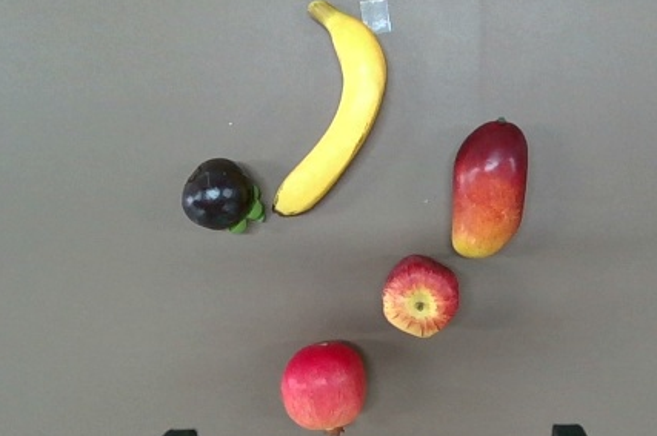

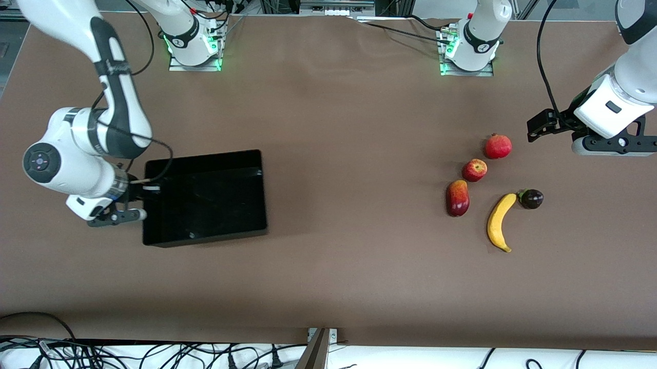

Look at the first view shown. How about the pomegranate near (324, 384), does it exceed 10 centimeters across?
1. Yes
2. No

2. No

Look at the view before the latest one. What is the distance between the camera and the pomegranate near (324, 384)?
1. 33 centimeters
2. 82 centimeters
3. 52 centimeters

3. 52 centimeters

